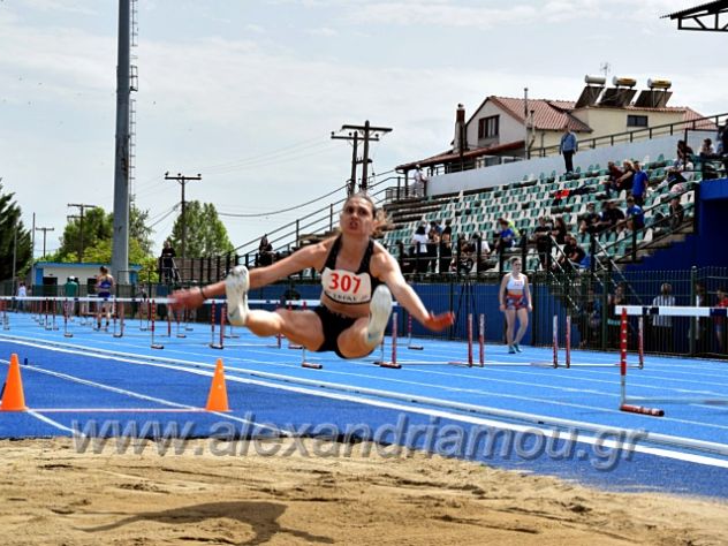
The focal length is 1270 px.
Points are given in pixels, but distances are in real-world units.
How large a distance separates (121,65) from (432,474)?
37892 millimetres

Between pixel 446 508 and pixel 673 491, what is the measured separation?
1968mm

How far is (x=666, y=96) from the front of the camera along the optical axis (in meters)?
72.0

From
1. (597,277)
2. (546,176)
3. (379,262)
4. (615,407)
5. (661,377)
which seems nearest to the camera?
(379,262)

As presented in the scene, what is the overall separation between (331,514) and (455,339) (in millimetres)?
25570

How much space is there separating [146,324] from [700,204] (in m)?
21.9

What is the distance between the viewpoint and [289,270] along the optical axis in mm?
7309

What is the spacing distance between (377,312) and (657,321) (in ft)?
67.4

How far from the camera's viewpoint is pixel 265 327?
7222 millimetres

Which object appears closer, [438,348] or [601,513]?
[601,513]

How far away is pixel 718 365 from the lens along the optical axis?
23.6 m

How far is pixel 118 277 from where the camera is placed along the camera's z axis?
48.1 metres

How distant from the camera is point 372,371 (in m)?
20.9

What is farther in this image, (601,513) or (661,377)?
(661,377)

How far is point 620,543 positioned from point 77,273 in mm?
74928

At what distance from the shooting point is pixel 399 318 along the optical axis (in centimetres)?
3654

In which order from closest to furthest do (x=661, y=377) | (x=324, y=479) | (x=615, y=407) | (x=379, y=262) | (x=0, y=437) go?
(x=379, y=262) → (x=324, y=479) → (x=0, y=437) → (x=615, y=407) → (x=661, y=377)

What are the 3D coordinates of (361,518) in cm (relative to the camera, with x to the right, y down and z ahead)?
(-2, 149, 768)

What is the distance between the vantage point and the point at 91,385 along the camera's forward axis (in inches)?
682

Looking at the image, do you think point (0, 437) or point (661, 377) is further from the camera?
point (661, 377)

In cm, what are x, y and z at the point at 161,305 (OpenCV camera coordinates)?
(-747, 121, 4688)

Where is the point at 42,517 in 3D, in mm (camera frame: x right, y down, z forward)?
(-1900, 1444, 7485)

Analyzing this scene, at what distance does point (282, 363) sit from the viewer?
74.1ft
